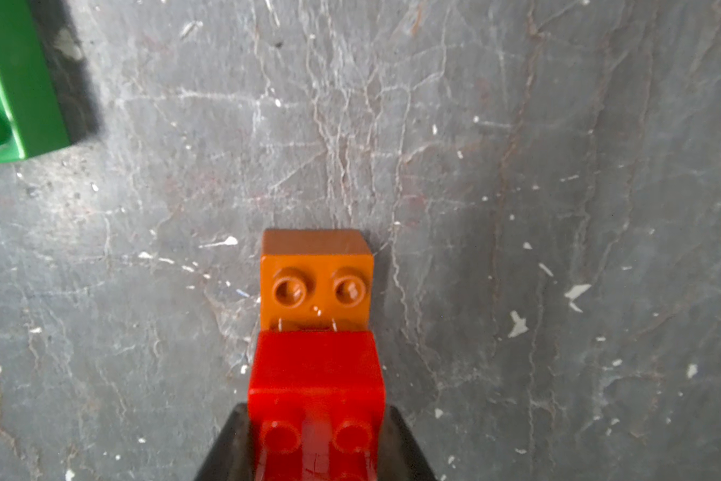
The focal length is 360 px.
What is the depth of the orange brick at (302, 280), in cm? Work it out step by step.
Real span ≈ 3.1 cm
Edges: (260, 280), (372, 280)
Span in the image = 372 − 260 = 112 px
Depth = focal length × real span ÷ span in the image = 360 × 3.1 ÷ 112 = 10.0 cm
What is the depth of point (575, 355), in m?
0.14
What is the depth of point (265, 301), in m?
0.10
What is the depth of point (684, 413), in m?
0.16
